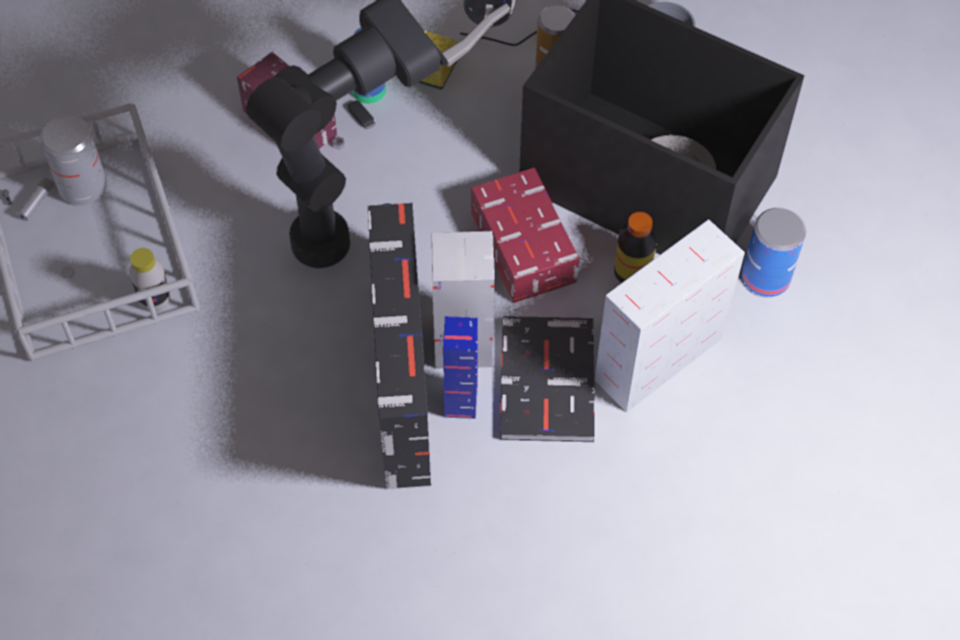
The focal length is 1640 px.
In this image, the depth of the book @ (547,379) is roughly 2.1 m.
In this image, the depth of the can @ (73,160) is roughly 2.2 m.
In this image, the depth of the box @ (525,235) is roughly 2.2 m.
